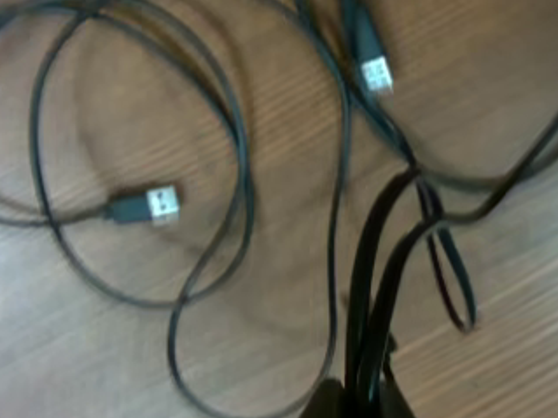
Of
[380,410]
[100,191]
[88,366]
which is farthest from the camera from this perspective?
[88,366]

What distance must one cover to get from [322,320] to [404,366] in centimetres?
5.2

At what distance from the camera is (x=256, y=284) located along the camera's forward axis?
0.285 m

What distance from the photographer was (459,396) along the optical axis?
30.0 centimetres

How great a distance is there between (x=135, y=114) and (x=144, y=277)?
0.254 feet

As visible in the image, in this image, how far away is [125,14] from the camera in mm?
255

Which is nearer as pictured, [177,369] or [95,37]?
[95,37]

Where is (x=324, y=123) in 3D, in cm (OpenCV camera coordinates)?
(2.2, -4.0, 26.5)

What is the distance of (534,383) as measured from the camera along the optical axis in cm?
29.9

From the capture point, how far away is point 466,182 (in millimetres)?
271

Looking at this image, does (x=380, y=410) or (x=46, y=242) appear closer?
(x=380, y=410)

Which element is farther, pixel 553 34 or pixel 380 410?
pixel 553 34

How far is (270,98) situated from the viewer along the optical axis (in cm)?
26.3

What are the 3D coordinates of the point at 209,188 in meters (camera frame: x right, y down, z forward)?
(-0.031, -0.010, 0.273)

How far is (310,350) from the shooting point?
293mm

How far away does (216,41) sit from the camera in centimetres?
25.7

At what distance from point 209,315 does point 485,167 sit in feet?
0.509

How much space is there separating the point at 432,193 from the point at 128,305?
157mm

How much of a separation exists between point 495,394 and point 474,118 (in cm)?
15.3

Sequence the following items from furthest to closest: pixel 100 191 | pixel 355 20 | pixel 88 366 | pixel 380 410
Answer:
pixel 88 366, pixel 100 191, pixel 355 20, pixel 380 410

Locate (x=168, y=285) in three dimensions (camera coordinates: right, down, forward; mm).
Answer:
(-52, 37, 285)

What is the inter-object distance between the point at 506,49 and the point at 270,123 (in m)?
0.117

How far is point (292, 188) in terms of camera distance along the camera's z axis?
27.3 centimetres
